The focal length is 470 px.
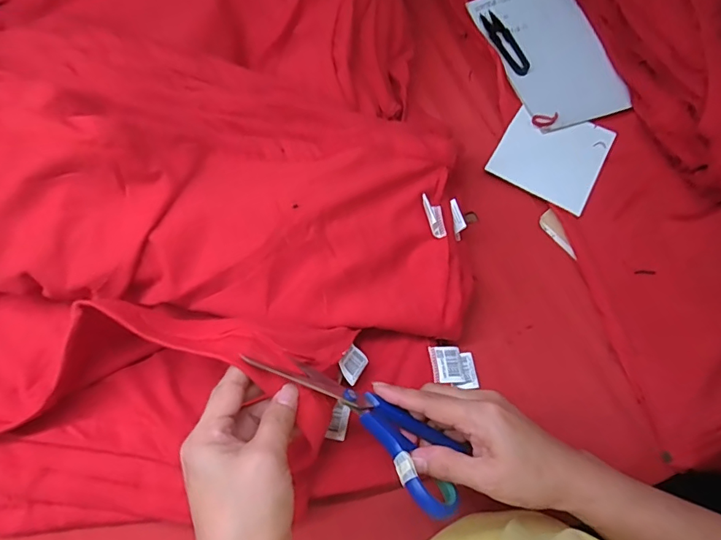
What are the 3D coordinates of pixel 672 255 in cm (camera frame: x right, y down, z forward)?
(30.4, -1.4, 44.9)

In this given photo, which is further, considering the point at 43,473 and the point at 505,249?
the point at 505,249

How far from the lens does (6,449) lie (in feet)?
1.219

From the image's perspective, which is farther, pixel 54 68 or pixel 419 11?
pixel 419 11

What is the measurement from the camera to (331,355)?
0.349 metres

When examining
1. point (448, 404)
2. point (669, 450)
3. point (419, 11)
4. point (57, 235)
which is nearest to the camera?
point (448, 404)

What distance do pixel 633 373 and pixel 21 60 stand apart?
582 mm

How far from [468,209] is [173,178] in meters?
0.278

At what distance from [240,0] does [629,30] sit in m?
0.423

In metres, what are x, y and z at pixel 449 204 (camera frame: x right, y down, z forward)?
(0.084, -0.062, 0.442)

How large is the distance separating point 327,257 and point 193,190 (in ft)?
0.379

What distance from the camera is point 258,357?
304mm

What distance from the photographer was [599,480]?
307mm

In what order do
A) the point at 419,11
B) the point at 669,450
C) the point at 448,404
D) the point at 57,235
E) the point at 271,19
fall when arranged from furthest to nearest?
the point at 419,11 → the point at 271,19 → the point at 669,450 → the point at 57,235 → the point at 448,404

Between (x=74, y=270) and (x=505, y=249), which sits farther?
(x=505, y=249)

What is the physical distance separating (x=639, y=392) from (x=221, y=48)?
495 millimetres

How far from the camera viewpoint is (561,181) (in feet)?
1.602

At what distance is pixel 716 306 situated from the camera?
0.438 m

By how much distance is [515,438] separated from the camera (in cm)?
30.4

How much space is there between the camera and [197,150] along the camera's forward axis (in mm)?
385

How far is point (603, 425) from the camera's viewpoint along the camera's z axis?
1.340 ft

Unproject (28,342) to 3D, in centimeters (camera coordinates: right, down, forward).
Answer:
(-27.3, 6.0, 39.7)

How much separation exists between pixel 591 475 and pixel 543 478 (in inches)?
1.49
